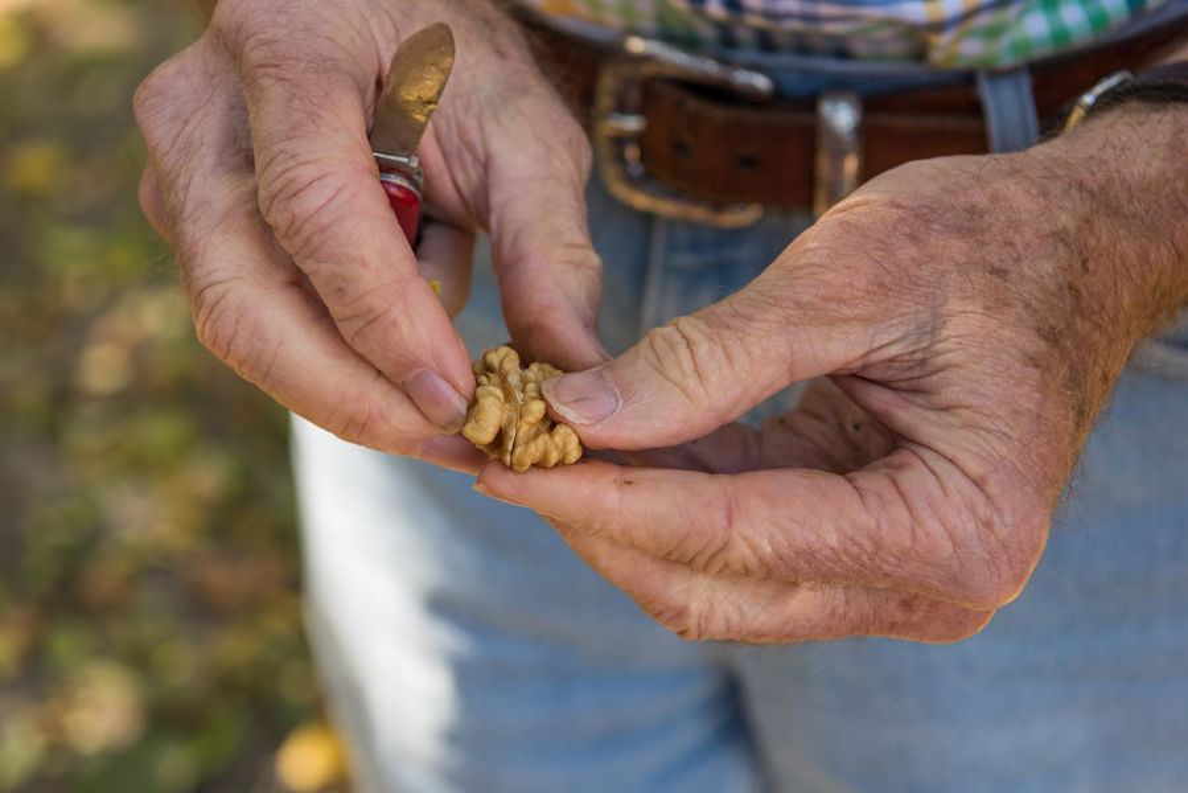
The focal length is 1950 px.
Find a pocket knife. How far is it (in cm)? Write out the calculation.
Pixel: (410, 118)
Edges: (410, 245), (426, 28)
Size in pixels = sqrt((426 - 410)^2 + (245 - 28)^2) = 218 px
Actual size ≈ 5.5 cm
Distance = focal length * actual size / size in pixels = 1950 * 5.5 / 218 = 49.2 cm
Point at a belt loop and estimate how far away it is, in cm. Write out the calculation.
Pixel: (1008, 109)
Edges: (1002, 72), (1016, 151)
Size in pixels = sqrt((1016 - 1002)^2 + (151 - 72)^2) = 80 px
Actual size ≈ 2.3 cm
Distance = focal length * actual size / size in pixels = 1950 * 2.3 / 80 = 56.1 cm
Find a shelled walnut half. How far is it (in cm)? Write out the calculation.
Pixel: (517, 414)
Edges: (482, 353), (549, 467)
Size in pixels = sqrt((549 - 482)^2 + (467 - 353)^2) = 132 px
Actual size ≈ 3.2 cm
Distance = focal length * actual size / size in pixels = 1950 * 3.2 / 132 = 47.3 cm
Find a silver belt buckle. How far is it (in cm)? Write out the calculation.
Pixel: (633, 123)
Edges: (644, 38), (679, 220)
Size in pixels = sqrt((679 - 644)^2 + (220 - 38)^2) = 185 px
Actual size ≈ 5.6 cm
Distance = focal length * actual size / size in pixels = 1950 * 5.6 / 185 = 59.0 cm
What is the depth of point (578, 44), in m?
0.597
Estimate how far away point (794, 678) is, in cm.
63.8
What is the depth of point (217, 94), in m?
0.511
